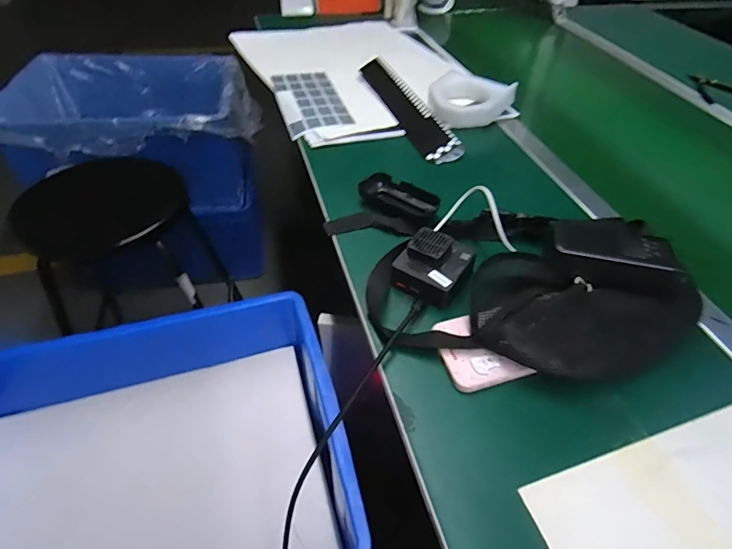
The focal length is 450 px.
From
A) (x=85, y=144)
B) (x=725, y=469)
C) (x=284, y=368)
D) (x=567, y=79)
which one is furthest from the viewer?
(x=567, y=79)

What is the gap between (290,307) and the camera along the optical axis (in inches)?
29.05

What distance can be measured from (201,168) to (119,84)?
0.478 meters

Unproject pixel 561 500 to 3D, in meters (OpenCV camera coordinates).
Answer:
(0.155, 0.178, 0.345)

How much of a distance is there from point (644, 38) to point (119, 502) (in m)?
1.785

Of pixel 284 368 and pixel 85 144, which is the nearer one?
pixel 284 368

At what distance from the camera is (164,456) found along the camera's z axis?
72.4cm

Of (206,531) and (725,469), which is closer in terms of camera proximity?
(725,469)

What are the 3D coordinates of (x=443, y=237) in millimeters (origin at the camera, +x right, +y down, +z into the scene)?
(89, -41, 504)

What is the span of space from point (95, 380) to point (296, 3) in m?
1.087

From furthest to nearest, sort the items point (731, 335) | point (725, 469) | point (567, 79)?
1. point (567, 79)
2. point (731, 335)
3. point (725, 469)

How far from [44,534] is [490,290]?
692 mm

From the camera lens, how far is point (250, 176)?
1.402 meters

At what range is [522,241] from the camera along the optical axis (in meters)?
0.546

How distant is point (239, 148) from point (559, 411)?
3.814 feet

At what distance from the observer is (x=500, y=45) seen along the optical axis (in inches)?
58.53

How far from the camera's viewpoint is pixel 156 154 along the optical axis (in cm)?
118.1

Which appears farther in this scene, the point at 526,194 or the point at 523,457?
the point at 526,194

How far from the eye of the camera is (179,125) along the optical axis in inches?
44.72

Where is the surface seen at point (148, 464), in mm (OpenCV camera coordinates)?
(-331, 292, 716)

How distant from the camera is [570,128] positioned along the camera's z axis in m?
1.345

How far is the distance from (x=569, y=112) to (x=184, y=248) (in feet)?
3.954

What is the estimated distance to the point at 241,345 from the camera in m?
0.779
